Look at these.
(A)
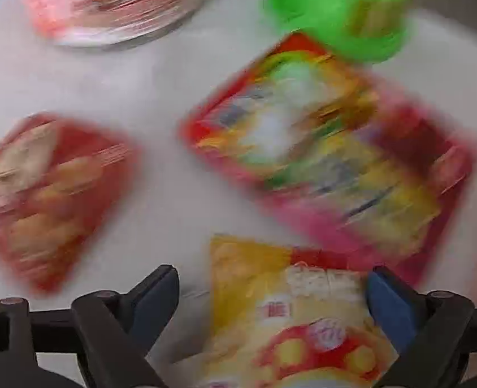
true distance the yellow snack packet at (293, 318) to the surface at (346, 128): 9.6 centimetres
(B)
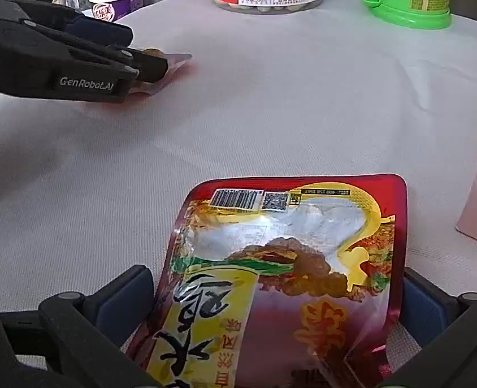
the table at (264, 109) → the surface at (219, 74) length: 5.4 centimetres
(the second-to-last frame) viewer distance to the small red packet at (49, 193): 17.4 centimetres
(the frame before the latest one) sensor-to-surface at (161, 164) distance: 19.8 centimetres
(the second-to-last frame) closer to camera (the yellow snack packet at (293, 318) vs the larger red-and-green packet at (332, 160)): The yellow snack packet
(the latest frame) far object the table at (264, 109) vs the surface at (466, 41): The surface at (466, 41)
